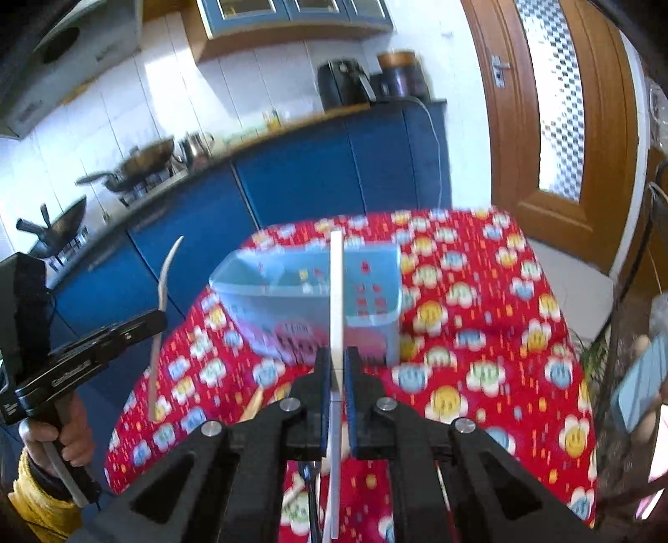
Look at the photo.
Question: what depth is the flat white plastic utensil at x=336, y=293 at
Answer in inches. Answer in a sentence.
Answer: In camera coordinates, the flat white plastic utensil at x=336, y=293 has a depth of 5.0 inches.

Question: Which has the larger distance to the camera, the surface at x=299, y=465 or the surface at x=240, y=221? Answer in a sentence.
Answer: Of the surface at x=299, y=465 and the surface at x=240, y=221, the more distant from the viewpoint is the surface at x=240, y=221.

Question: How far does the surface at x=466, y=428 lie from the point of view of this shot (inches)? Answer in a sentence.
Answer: The surface at x=466, y=428 has a depth from the camera of 2.5 inches.

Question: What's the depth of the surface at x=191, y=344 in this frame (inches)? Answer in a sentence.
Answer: From the lens, the surface at x=191, y=344 is about 13.7 inches away.

